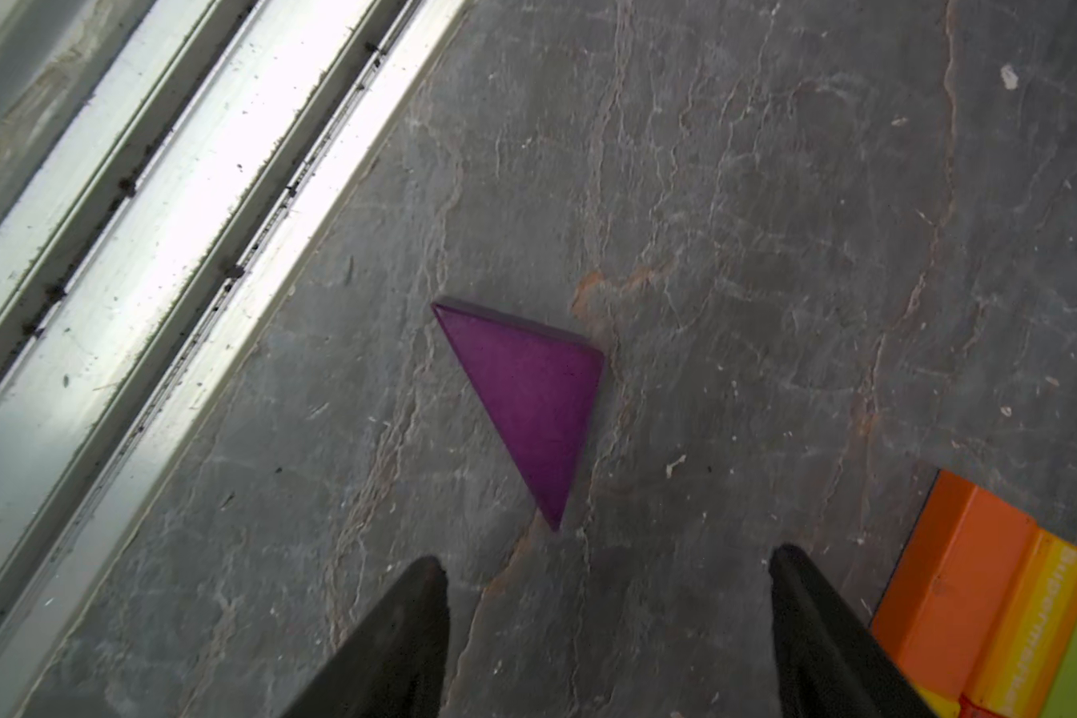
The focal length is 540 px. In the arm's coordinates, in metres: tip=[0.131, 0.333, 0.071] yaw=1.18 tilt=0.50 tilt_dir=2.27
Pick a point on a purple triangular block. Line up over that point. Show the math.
Purple triangular block: pixel (531, 367)
Going straight down, the gripper lands at: (571, 521)
Error right in the image ≈ -0.009 m
Error up in the image ≈ 0.034 m
Image right, in the arm's axes = (cos(yaw), sin(yaw)) = (cos(1.18), sin(1.18)) = (0.381, 0.925)
Image up, in the arm's axes = (-sin(yaw), cos(yaw)) = (-0.925, 0.381)
Move = error right × image right + error up × image up = -0.009 × (0.381, 0.925) + 0.034 × (-0.925, 0.381) = (-0.035, 0.005) m
Goal = tip + move = (0.131, 0.333) + (-0.035, 0.005) = (0.096, 0.338) m
Distance to move = √((-0.035)² + 0.005²) = 0.035 m
Lined up before the move (within 0.02 m)? 0.035 ≥ 0.02, so no
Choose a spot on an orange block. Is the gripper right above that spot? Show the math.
Orange block: pixel (963, 554)
Going straight down, the gripper lands at: (571, 521)
Error right in the image ≈ 0.128 m
Error up in the image ≈ -0.027 m
Image right, in the arm's axes = (cos(yaw), sin(yaw)) = (cos(1.18), sin(1.18)) = (0.381, 0.925)
Image up, in the arm's axes = (-sin(yaw), cos(yaw)) = (-0.925, 0.381)
Move = error right × image right + error up × image up = 0.128 × (0.381, 0.925) + (-0.027) × (-0.925, 0.381) = (0.074, 0.108) m
Goal = tip + move = (0.131, 0.333) + (0.074, 0.108) = (0.205, 0.441) m
Distance to move = √(0.074² + 0.108²) = 0.131 m
Lined up (within 0.02 m)? 0.131 ≥ 0.02, so no
